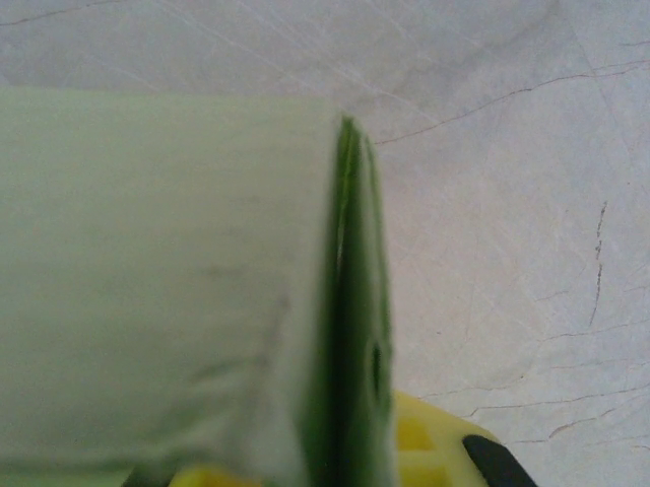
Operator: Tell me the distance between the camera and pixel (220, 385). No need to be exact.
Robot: ~108mm
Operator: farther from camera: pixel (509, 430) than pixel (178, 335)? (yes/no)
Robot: yes
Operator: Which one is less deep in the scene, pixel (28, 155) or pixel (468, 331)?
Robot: pixel (28, 155)
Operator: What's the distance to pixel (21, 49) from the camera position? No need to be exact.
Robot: ~108mm
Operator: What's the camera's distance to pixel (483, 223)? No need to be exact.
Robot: ~134mm
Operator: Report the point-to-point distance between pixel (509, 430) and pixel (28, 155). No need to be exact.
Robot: ~184mm
